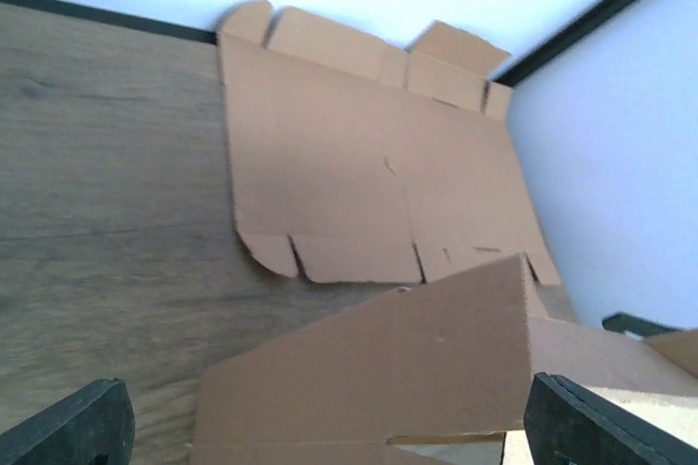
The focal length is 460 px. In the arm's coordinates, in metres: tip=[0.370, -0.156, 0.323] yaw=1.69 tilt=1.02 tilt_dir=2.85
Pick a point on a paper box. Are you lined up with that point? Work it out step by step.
Paper box: at (424, 368)
Spot straight below the gripper: (93, 448)
Error right in the picture ≈ 0.070 m
Error up in the picture ≈ 0.021 m
Picture right, in the arm's axes = (cos(yaw), sin(yaw)) = (cos(1.69), sin(1.69)) = (-0.119, 0.993)
Picture up, in the arm's axes = (-sin(yaw), cos(yaw)) = (-0.993, -0.119)
Move = error right × picture right + error up × picture up = 0.070 × (-0.119, 0.993) + 0.021 × (-0.993, -0.119) = (-0.029, 0.067) m
New position = tip + move = (0.370, -0.156) + (-0.029, 0.067) = (0.341, -0.089) m
Length of the move = √((-0.029)² + 0.067²) = 0.073 m
Lined up (within 0.02 m)? 0.073 ≥ 0.02, so no
